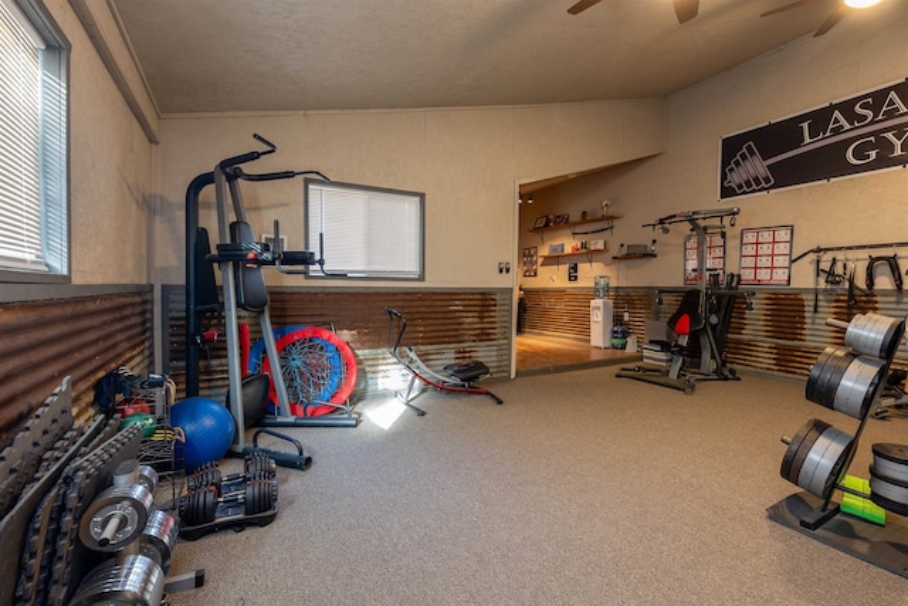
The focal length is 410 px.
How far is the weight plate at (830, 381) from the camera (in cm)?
206.4
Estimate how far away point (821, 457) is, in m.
2.01
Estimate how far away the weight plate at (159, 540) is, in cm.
149.7
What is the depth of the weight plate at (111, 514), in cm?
120.2
